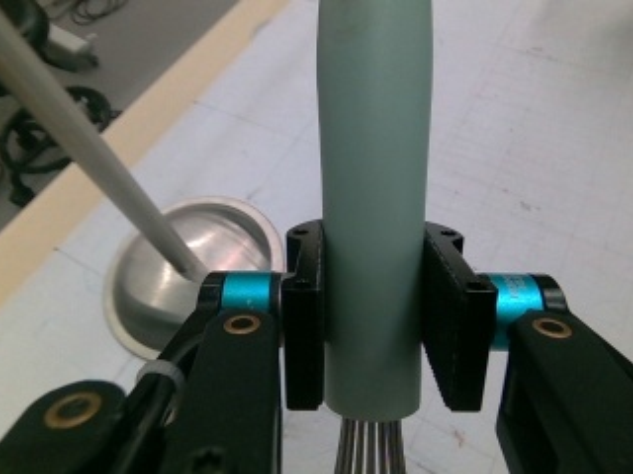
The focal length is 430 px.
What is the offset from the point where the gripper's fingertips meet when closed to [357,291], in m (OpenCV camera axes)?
(-0.004, 0.004, -0.021)

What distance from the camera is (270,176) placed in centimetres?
39.4

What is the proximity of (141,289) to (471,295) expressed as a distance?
318mm

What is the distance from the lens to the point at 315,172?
389 millimetres

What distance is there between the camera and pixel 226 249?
35.4 centimetres

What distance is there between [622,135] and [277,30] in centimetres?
37.5

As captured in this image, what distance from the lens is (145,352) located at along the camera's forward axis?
318 mm

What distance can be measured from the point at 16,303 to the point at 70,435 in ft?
1.239

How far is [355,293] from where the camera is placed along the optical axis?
0.092m

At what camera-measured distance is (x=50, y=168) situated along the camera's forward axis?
1.172 metres

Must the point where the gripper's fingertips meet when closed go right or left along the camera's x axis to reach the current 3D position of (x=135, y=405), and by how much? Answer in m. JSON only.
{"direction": "left", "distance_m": 0.038}

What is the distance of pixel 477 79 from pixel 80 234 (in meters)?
0.404

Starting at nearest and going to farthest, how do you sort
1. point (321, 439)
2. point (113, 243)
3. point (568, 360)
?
point (568, 360), point (321, 439), point (113, 243)

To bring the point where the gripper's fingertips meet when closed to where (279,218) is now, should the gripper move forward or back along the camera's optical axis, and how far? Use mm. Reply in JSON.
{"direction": "forward", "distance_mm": 255}

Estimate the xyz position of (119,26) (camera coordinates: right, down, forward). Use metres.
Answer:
(-0.774, -0.830, 1.703)

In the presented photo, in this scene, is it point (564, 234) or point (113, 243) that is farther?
point (113, 243)

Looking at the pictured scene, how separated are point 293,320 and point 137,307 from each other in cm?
29.4

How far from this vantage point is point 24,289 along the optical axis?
1.196ft

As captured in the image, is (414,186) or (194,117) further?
(194,117)

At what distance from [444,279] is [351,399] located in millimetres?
35

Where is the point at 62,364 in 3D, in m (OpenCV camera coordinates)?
(-0.191, 0.096, 0.326)

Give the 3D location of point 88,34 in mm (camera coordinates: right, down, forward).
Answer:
(-898, -798, 1703)

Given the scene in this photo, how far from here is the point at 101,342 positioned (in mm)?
331

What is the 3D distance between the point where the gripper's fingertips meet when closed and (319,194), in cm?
26.7

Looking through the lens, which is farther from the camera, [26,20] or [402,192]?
[26,20]

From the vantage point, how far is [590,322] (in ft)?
0.958

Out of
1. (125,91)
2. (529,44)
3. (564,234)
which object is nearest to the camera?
(564,234)
